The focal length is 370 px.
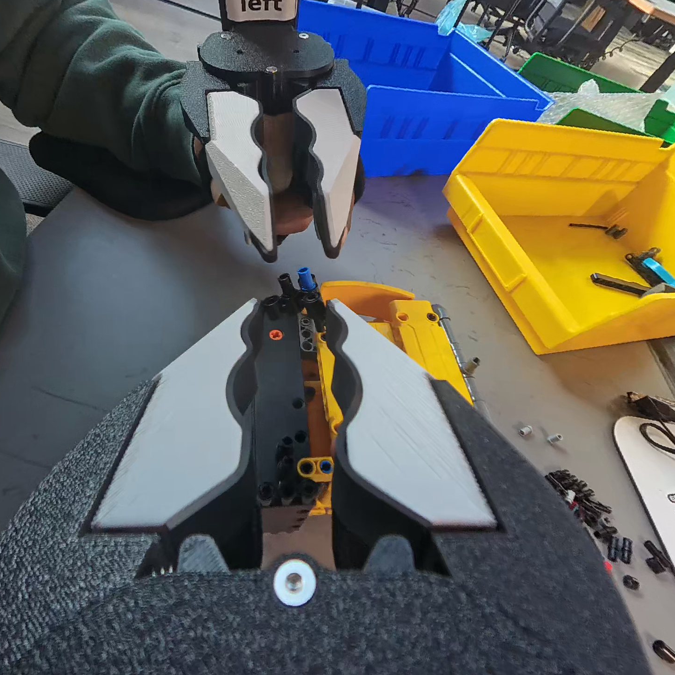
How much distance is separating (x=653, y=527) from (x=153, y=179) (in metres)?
0.47

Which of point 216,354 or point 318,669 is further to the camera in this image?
point 216,354

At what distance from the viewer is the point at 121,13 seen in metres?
2.08

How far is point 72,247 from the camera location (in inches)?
10.41

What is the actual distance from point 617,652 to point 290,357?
0.431 feet

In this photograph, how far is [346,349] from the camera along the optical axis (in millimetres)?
107

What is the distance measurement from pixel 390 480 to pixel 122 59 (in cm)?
34.9

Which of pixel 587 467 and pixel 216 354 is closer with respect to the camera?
pixel 216 354

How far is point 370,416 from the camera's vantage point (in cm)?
8.5

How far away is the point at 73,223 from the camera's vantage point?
277 mm

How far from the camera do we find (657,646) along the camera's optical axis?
236 mm

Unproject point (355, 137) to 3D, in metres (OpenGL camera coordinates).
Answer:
(0.006, 0.093, -0.177)

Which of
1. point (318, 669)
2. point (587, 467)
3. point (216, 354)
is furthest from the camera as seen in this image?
point (587, 467)

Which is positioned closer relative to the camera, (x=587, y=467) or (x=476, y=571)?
(x=476, y=571)

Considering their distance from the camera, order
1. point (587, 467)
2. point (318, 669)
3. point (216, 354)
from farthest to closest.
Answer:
point (587, 467)
point (216, 354)
point (318, 669)

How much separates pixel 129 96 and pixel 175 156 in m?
0.05

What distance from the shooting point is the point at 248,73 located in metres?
0.19

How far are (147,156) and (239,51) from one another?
14.0 cm

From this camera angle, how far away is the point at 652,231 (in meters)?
0.51

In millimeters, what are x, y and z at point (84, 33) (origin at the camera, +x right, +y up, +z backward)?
(-197, 234, -270)

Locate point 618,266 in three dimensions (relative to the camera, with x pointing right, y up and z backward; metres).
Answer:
(0.330, 0.084, -0.491)

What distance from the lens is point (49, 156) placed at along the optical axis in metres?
0.30
